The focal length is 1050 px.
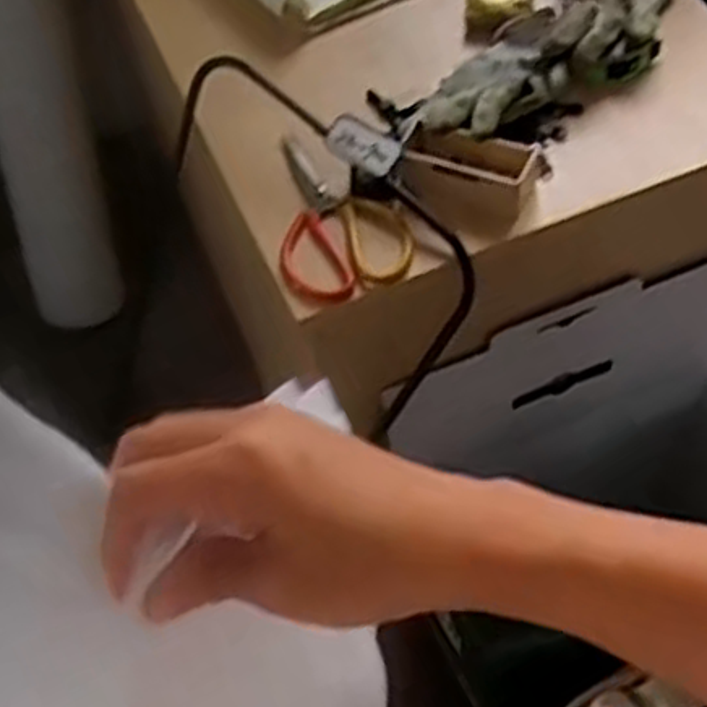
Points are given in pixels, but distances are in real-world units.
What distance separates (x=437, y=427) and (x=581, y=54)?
37.4cm

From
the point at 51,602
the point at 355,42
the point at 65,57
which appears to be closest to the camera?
the point at 51,602

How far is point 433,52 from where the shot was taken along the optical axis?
0.983 meters

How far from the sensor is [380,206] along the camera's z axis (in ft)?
2.825

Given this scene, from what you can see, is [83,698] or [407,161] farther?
[407,161]

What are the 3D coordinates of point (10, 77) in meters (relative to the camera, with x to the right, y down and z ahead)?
(-0.501, -0.404, 1.528)

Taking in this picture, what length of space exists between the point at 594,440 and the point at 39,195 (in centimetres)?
96.2

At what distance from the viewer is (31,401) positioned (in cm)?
177.2

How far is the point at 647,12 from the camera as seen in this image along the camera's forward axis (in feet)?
3.078

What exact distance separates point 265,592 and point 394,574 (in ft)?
0.126

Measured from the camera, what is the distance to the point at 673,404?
1103 mm

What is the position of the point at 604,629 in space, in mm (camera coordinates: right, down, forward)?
(77, 85, 322)

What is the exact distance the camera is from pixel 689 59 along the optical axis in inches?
37.22

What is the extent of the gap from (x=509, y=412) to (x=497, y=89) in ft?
1.088

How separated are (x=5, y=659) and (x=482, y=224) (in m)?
0.612

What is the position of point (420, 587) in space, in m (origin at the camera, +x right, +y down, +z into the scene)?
(0.020, 0.069, 0.311)

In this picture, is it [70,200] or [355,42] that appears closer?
[355,42]

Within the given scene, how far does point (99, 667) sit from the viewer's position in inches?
12.67

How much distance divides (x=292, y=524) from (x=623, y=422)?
2.775ft

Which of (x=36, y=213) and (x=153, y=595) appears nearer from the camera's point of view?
(x=153, y=595)

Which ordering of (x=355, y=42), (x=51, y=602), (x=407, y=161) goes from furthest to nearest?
(x=355, y=42) → (x=407, y=161) → (x=51, y=602)

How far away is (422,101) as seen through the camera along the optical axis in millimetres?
935

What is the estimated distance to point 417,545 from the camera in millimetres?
304
